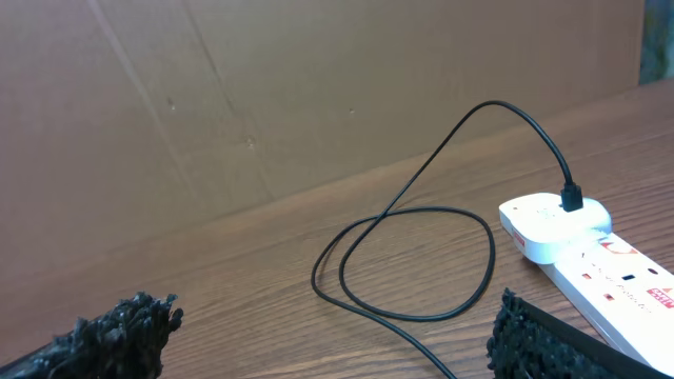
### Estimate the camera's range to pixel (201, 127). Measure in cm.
I'd say 60.4 centimeters.

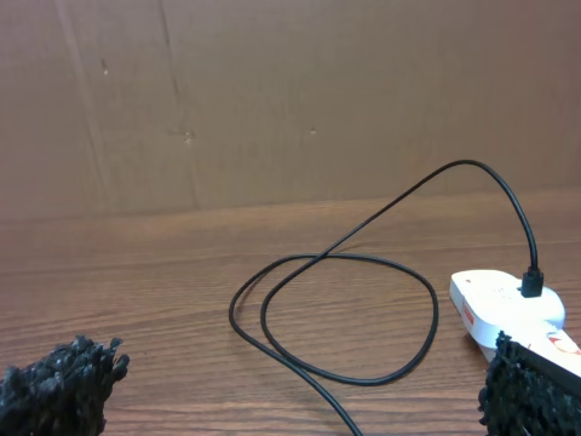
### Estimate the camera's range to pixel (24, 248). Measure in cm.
I'd say 57.1 centimeters.

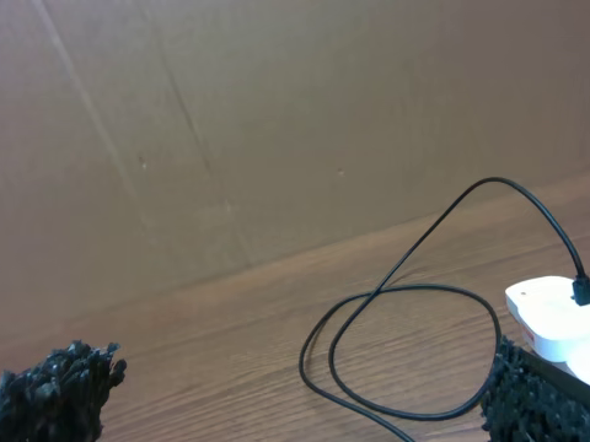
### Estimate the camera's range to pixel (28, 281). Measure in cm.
I'd say 73.3 centimeters.

